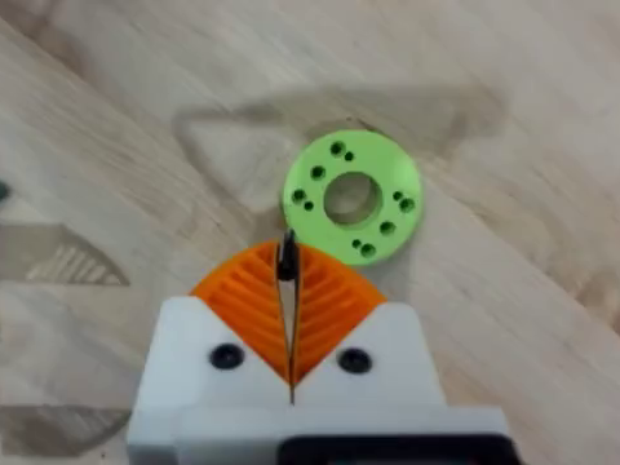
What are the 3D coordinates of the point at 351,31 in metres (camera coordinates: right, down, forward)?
(0.026, -0.126, 0.295)

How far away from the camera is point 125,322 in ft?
1.097

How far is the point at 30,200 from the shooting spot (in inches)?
12.18

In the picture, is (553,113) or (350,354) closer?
(350,354)

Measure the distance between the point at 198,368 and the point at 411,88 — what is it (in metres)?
0.237

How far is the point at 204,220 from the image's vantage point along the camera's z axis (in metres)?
0.320

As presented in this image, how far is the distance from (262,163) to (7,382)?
0.254 metres

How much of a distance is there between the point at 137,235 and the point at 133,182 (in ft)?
0.121

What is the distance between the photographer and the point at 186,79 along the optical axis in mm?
296

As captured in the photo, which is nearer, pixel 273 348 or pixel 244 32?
pixel 273 348

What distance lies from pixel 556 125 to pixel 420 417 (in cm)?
26.8

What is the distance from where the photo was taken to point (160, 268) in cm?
32.6

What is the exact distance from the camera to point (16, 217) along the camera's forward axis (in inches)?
12.27

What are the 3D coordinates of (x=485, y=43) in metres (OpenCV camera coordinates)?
(0.109, -0.119, 0.302)

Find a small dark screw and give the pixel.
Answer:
(284, 256)

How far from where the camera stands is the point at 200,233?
12.66 inches

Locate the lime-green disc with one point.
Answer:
(351, 195)

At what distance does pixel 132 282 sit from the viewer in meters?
0.327
